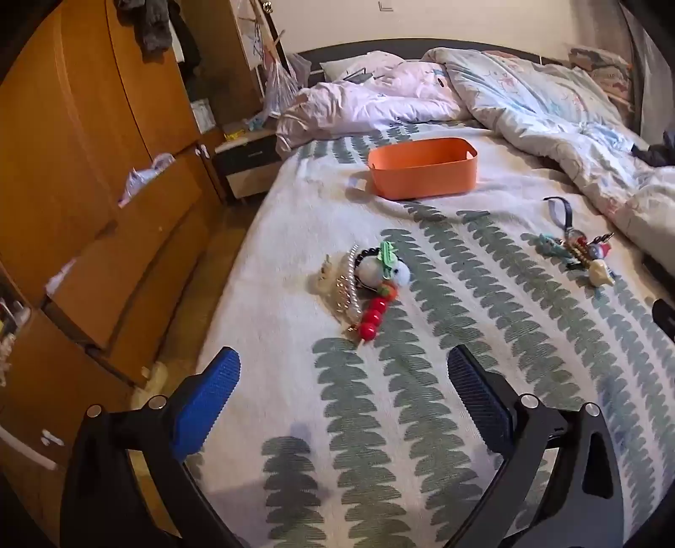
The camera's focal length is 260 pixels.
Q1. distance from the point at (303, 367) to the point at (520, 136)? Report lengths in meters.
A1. Around 0.791 meters, point to point.

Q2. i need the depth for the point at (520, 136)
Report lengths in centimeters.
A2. Its depth is about 53.2 centimeters.

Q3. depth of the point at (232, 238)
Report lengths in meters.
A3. About 1.244 meters from the camera.

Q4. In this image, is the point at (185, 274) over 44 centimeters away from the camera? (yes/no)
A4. Yes

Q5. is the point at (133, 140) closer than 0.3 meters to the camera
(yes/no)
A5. No

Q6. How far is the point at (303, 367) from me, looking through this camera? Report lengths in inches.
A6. Looks like 9.1 inches.

